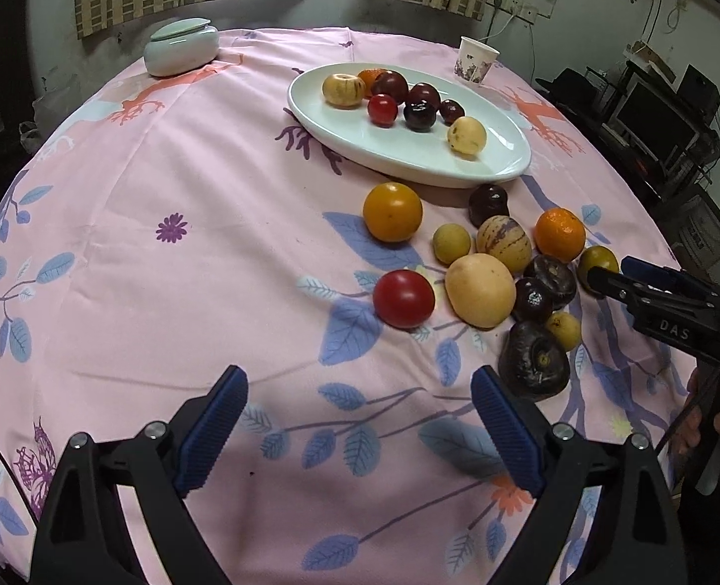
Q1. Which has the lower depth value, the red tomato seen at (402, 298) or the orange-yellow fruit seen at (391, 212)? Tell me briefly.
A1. Should be the red tomato.

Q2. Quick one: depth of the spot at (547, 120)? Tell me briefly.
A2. Roughly 38.4 centimetres.

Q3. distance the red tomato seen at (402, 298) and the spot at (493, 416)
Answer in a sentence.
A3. My estimate is 7.4 centimetres.

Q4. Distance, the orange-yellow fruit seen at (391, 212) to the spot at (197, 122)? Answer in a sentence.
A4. The distance is about 24.1 centimetres.

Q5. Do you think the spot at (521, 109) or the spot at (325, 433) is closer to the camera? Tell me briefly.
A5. Looks like the spot at (325, 433).

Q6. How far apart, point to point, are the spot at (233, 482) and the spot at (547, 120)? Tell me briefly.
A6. 59.7 centimetres

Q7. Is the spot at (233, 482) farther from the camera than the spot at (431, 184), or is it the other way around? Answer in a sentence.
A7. The spot at (431, 184) is the more distant one.

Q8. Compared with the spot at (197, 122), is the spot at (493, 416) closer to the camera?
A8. Yes

